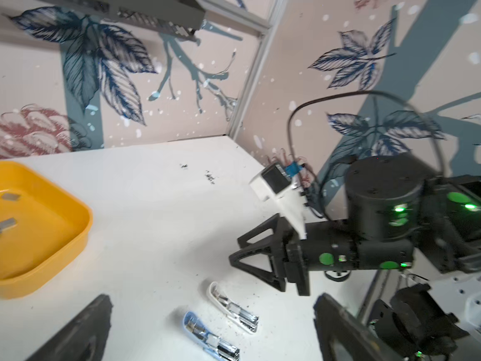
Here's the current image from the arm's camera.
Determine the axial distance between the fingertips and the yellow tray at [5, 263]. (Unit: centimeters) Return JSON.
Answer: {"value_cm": 18.9}
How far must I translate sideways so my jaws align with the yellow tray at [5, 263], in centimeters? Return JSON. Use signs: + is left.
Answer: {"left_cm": 32.5}
